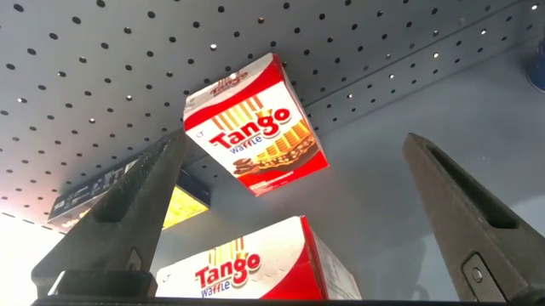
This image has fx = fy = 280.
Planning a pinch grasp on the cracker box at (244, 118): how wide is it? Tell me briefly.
Measured across, the cracker box at (244, 118) comes to 100 mm.
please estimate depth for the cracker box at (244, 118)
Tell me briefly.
The distance between the lens and the cracker box at (244, 118) is 250 mm.
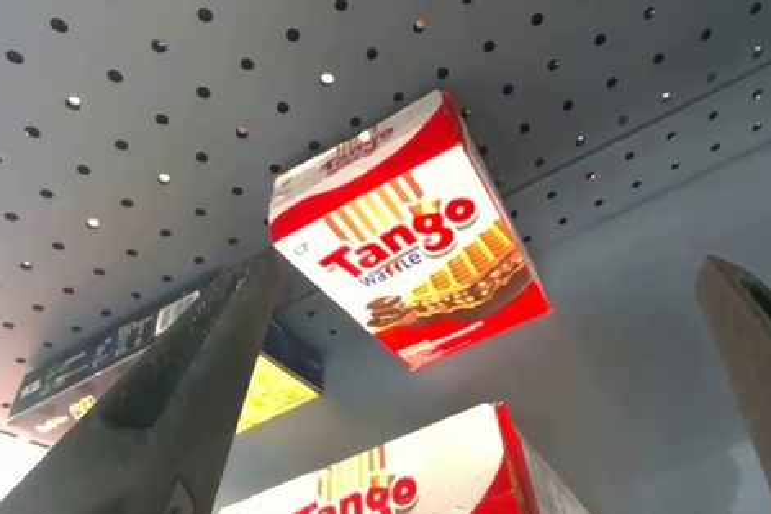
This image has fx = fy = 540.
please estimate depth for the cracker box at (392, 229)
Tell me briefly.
The distance between the lens and the cracker box at (392, 229) is 253 mm.
